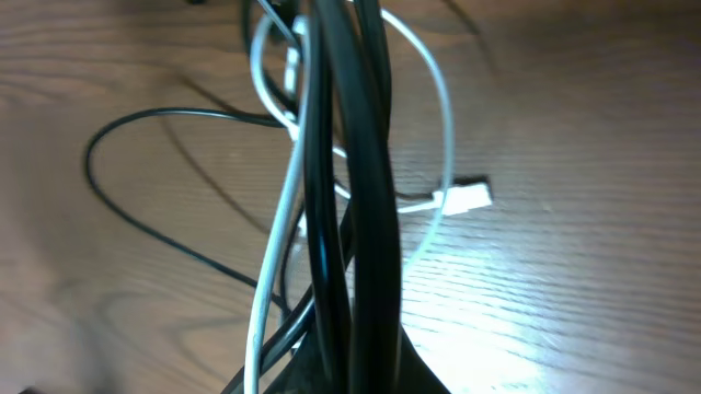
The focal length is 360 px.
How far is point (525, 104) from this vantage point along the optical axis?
16.5 cm

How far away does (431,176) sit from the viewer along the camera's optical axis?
19.1cm

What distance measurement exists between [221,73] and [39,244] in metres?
0.338

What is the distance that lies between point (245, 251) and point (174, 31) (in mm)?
163

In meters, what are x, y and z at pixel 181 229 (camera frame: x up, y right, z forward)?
(-0.028, -0.134, 0.287)

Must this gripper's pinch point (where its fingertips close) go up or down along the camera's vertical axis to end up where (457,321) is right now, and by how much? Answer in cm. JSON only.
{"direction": "down", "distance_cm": 3.7}

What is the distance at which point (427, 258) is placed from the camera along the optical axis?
20.2 cm

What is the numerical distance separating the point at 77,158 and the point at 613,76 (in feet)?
1.338

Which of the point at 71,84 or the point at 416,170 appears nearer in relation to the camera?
the point at 416,170

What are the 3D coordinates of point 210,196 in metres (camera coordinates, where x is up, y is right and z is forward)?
(-0.001, -0.102, 0.265)

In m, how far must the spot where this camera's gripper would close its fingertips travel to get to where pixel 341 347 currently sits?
0.033

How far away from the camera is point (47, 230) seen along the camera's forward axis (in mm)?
381

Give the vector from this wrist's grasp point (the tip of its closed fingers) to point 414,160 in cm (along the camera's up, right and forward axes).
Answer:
(5.4, 3.7, 9.8)

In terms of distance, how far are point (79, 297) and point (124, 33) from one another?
28.9cm

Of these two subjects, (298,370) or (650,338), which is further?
(650,338)

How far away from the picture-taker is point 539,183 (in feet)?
0.555

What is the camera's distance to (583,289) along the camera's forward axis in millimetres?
171

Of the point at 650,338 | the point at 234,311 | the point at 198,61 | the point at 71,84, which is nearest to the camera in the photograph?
the point at 650,338

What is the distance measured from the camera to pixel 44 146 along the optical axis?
349 millimetres

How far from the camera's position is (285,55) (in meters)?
0.213

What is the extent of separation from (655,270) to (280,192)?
7.92 inches

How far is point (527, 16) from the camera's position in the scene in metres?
0.157

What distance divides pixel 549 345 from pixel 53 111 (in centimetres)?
43.7

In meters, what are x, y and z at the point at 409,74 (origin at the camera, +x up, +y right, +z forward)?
(0.063, 0.032, 0.185)

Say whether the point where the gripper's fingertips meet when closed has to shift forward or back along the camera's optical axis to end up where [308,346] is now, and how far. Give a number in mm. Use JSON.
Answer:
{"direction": "back", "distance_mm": 29}

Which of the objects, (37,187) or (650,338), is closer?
(650,338)

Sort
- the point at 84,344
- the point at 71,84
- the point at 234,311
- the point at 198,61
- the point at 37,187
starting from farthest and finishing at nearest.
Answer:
the point at 84,344 → the point at 37,187 → the point at 71,84 → the point at 234,311 → the point at 198,61
